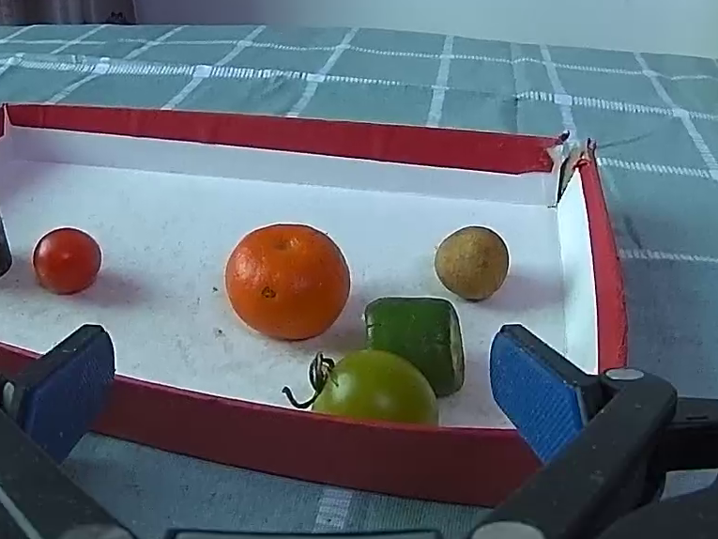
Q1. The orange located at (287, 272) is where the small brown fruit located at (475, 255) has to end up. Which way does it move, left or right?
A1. left

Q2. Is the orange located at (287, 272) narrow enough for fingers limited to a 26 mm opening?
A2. No.

